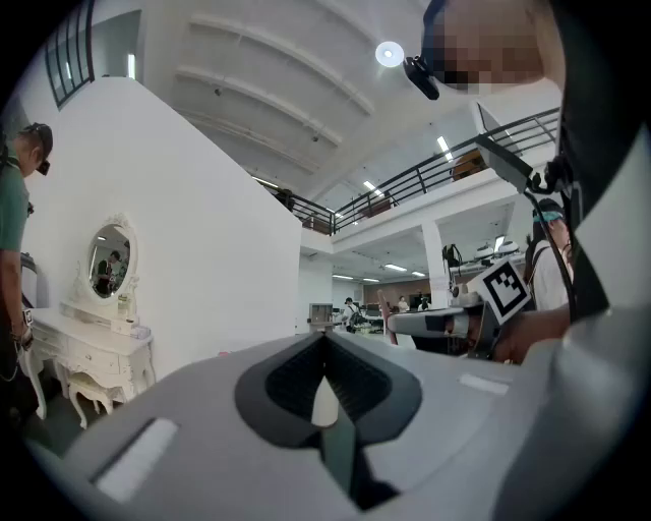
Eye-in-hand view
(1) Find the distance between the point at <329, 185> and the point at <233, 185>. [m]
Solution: 4.00 m
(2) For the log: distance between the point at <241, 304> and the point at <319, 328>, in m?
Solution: 3.51 m
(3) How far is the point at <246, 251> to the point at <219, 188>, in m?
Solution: 0.68 m
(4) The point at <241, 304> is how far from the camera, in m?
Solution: 1.19 m
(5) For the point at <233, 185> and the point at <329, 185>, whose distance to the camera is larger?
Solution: The point at <329, 185>
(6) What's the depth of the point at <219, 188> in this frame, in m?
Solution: 1.22 m
